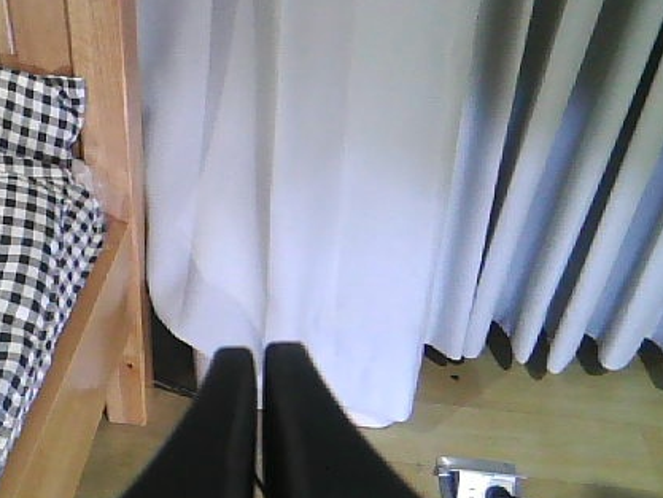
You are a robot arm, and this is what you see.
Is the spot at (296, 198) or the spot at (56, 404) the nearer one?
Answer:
the spot at (56, 404)
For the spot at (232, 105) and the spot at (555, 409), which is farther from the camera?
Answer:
the spot at (555, 409)
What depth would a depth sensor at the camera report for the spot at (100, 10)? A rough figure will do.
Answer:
0.83 m
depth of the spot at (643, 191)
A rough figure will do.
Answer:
1.18 m
